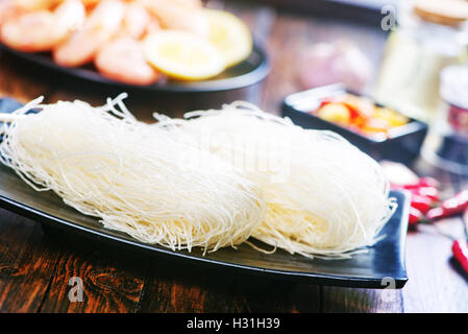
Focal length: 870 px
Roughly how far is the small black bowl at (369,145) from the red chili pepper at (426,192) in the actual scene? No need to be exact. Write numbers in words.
four centimetres

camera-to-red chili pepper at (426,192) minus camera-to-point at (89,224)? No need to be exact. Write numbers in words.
twelve centimetres

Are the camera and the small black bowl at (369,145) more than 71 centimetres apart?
no

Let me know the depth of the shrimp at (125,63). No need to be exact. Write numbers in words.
fifty-four centimetres

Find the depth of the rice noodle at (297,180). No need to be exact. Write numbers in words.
forty-three centimetres

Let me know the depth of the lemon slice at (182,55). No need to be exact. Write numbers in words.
fifty-seven centimetres

